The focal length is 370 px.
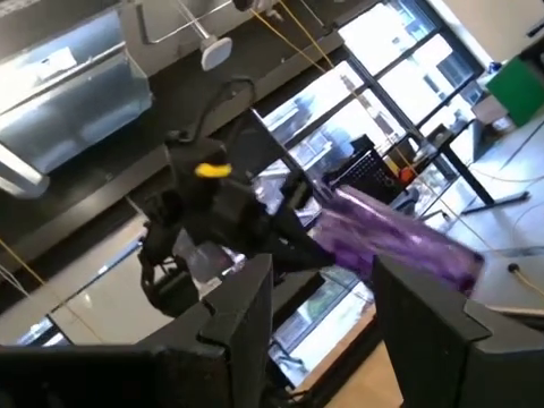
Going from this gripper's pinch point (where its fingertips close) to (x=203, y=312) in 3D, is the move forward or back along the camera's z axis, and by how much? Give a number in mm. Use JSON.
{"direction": "back", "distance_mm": 40}

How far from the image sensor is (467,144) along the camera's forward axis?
4.150 metres

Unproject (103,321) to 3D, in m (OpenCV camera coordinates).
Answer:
(-1.424, 0.997, 3.193)

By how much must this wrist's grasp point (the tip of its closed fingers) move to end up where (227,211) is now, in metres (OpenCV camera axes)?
(-0.065, -0.011, 0.296)

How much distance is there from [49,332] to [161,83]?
8.015ft

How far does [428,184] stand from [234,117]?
2.149 m

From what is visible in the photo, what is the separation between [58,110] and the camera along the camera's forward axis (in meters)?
2.826

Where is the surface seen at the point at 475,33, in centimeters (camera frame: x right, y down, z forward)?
(247.0, -207.1, 428.9)

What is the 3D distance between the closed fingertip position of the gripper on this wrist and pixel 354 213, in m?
0.279

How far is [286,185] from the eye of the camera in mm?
445

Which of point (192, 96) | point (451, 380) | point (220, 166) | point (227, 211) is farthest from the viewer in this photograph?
point (192, 96)

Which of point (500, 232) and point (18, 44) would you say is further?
point (500, 232)

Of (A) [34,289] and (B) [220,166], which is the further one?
(A) [34,289]

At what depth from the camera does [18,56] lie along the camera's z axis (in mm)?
2196

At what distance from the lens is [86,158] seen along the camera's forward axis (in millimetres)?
3415

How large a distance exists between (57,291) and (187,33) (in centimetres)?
260.6

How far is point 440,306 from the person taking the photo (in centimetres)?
7.0

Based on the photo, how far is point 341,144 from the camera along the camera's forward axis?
12.953ft

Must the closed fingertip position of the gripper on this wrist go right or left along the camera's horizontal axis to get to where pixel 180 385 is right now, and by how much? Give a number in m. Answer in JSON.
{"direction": "left", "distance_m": 0.026}

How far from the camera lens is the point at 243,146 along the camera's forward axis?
3788 mm

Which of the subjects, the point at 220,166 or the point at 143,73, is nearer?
the point at 220,166

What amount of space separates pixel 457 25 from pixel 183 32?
327.8 centimetres

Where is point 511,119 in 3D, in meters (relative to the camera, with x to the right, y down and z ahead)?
(2.869, -1.011, 4.207)

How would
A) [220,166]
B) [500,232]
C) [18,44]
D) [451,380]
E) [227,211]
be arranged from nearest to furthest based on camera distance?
[451,380]
[227,211]
[220,166]
[18,44]
[500,232]

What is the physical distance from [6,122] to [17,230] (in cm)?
105.2

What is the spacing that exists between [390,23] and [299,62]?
133.9 cm

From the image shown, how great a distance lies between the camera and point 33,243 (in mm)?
3232
